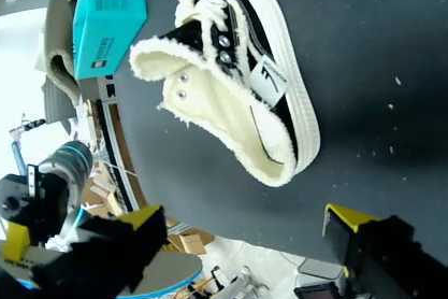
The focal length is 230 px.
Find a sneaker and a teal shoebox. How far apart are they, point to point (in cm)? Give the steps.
Sneaker: at (226, 67), depth ≈ 16.5 cm
Teal shoebox: at (110, 19), depth ≈ 38.3 cm
Gap across the image ≈ 32.1 cm
Depth gap = 38.3 - 16.5 = 21.8 cm
Total distance = sqrt(gap across the image^2 + depth gap^2) = sqrt(32.1^2 + 21.8^2) = 38.8 cm
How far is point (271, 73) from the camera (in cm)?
18.9
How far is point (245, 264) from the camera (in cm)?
173.4
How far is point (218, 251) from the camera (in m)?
2.004
